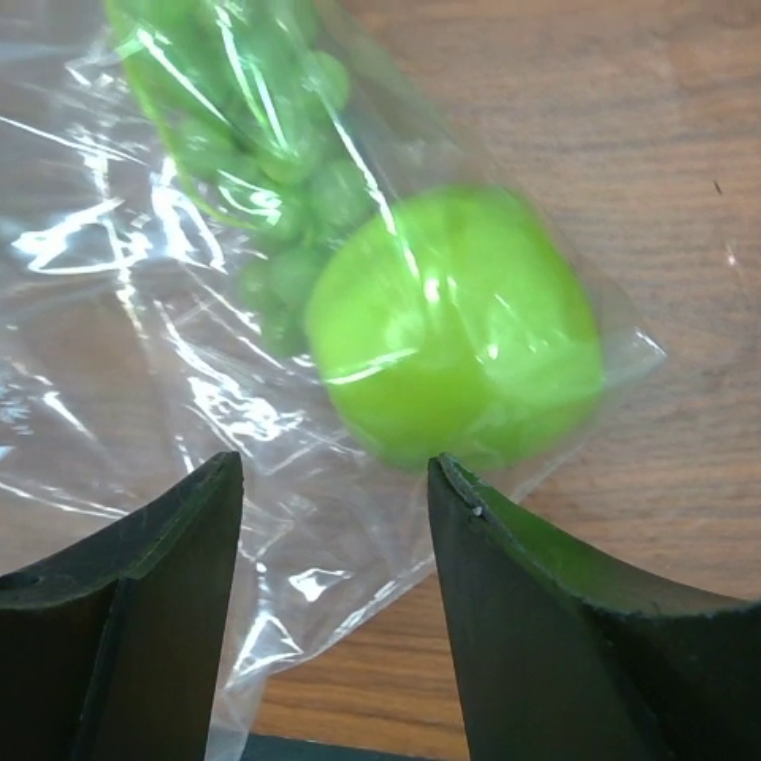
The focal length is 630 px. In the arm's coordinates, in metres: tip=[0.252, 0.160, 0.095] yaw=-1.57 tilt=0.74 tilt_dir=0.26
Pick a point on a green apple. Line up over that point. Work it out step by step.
Green apple: pixel (449, 324)
Going straight down, the gripper lands at: (385, 402)
Offset right in the picture ≈ 0.026 m
Offset up in the picture ≈ 0.034 m
Picture right, in the arm's axes = (cos(yaw), sin(yaw)) = (cos(-1.57), sin(-1.57)) = (0.001, -1.000)
Picture up, in the arm's axes = (-sin(yaw), cos(yaw)) = (1.000, 0.001)
Move = offset right × picture right + offset up × picture up = 0.026 × (0.001, -1.000) + 0.034 × (1.000, 0.001) = (0.034, -0.026) m
New position = tip + move = (0.252, 0.160) + (0.034, -0.026) = (0.286, 0.134) m
Distance to move = √(0.034² + (-0.026)²) = 0.043 m
Lined up before the move (within 0.02 m)? 0.043 ≥ 0.02, so no
